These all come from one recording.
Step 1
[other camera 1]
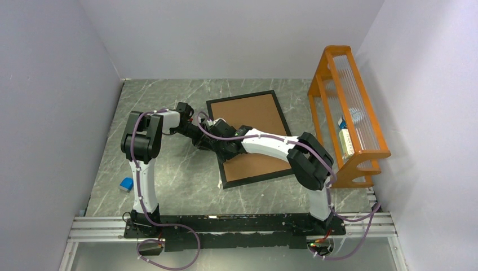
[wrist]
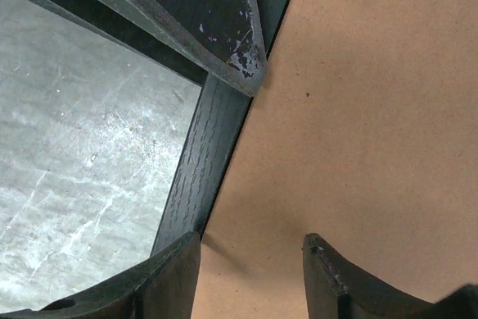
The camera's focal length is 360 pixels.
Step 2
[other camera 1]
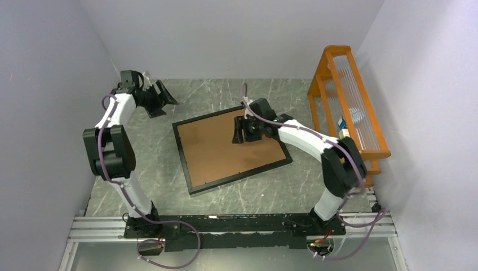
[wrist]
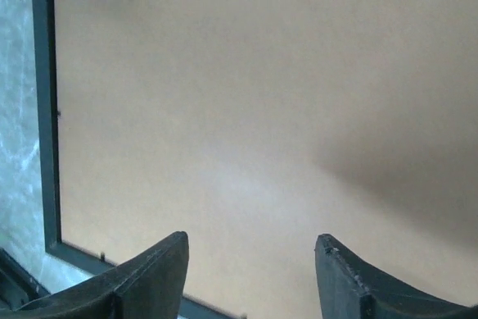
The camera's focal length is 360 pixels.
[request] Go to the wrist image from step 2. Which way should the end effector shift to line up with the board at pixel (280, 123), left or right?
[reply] right
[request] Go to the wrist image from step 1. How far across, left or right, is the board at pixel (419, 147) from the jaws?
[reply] right by 68 millimetres
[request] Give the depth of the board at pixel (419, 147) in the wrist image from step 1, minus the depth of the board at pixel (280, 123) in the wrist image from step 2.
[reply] -70 millimetres
